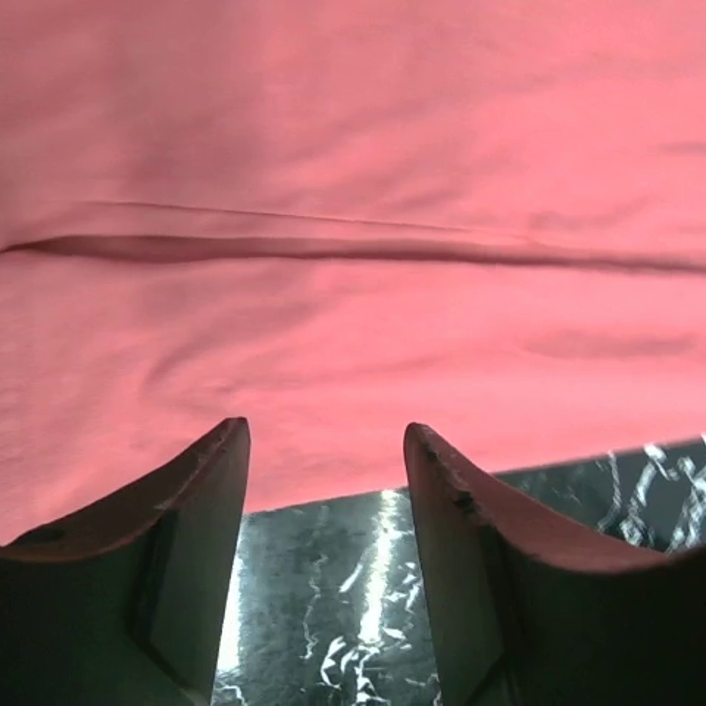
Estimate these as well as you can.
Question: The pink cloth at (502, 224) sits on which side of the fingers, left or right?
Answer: Right.

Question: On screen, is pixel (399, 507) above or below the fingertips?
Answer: Below.

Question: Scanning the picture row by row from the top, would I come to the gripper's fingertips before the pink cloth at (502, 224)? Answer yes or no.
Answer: No.

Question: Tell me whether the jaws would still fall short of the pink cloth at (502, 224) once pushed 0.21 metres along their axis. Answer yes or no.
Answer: No.

